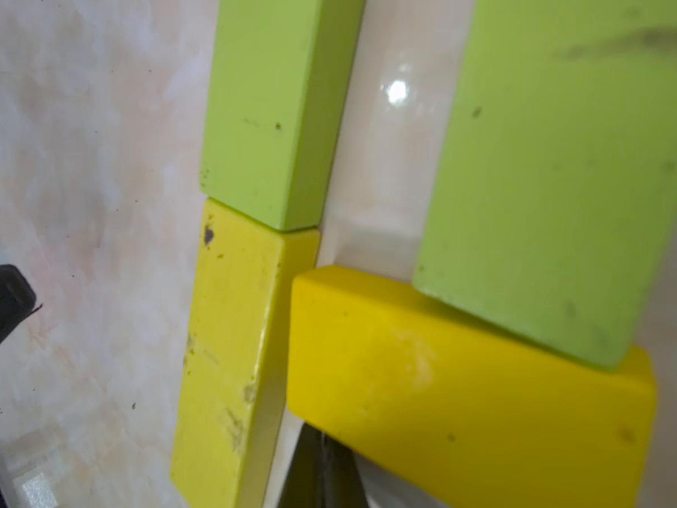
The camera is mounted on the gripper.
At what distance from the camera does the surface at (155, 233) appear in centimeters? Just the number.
13.5
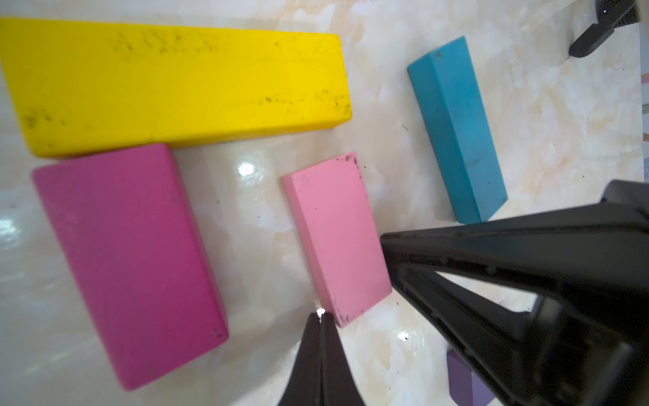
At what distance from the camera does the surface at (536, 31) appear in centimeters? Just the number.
16.7
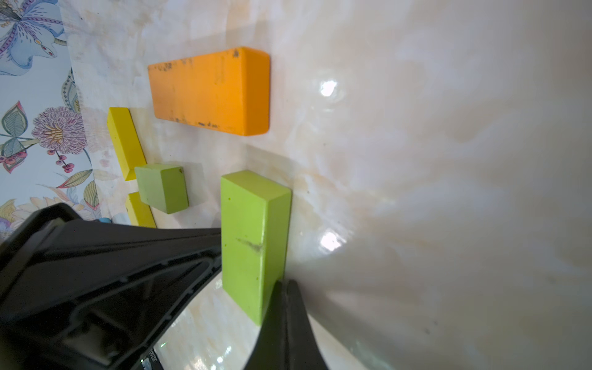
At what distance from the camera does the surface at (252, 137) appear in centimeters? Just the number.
9.3
